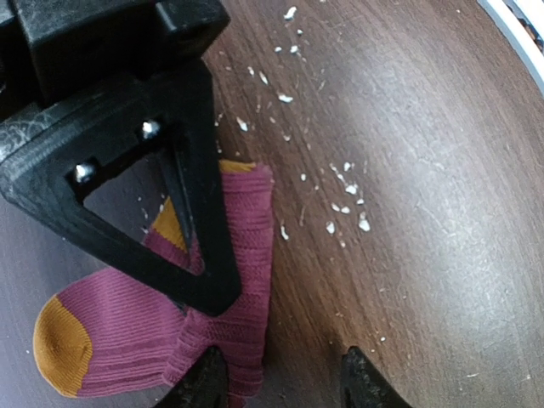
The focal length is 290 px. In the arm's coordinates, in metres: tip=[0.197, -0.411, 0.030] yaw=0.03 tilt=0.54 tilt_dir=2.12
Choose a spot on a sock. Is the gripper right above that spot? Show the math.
Sock: pixel (108, 335)
Going straight down, the gripper lands at: (296, 340)
Gap right in the picture ~ -0.101 m
Gap up in the picture ~ -0.014 m
Picture right, in the arm's axes = (cos(yaw), sin(yaw)) = (cos(0.03), sin(0.03)) = (1.000, 0.030)
Picture up, in the arm's axes = (-sin(yaw), cos(yaw)) = (-0.030, 1.000)
Move = gap right * picture right + gap up * picture up = -0.101 * (1.000, 0.030) + (-0.014) * (-0.030, 1.000) = (-0.101, -0.017) m
New position = tip + move = (0.197, -0.411) + (-0.101, -0.017) = (0.096, -0.428) m
Length of the move = sqrt((-0.101)**2 + (-0.017)**2) = 0.102 m
Lined up (within 0.02 m)? 0.102 >= 0.02, so no
